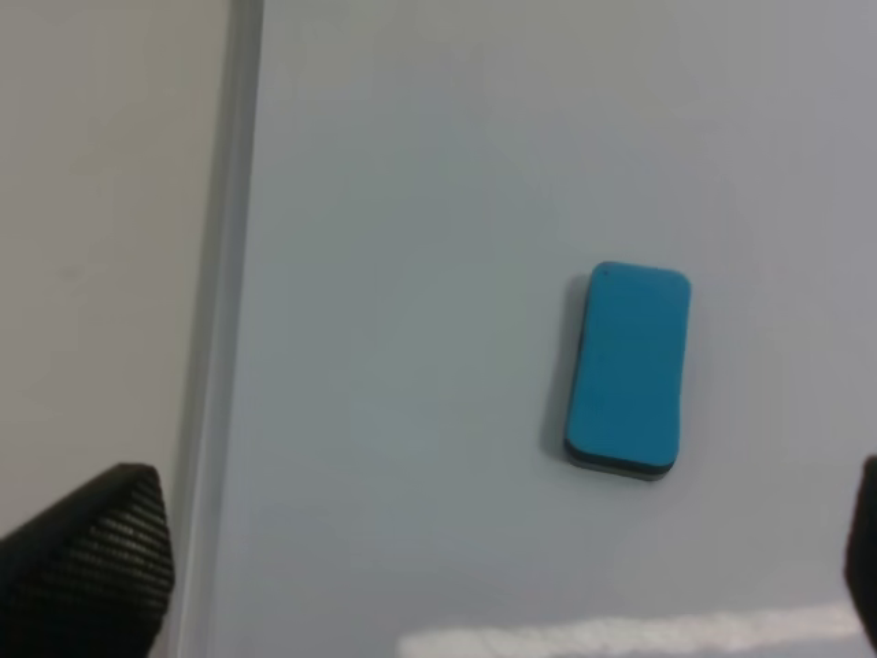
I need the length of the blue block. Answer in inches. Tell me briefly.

The overall length of the blue block works out to 4.0 inches.

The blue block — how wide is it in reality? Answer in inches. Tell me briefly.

A gripper closing on the blue block needs an opening of about 1.9 inches.

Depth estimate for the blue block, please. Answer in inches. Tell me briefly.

The camera is separated from the blue block by 14.8 inches.

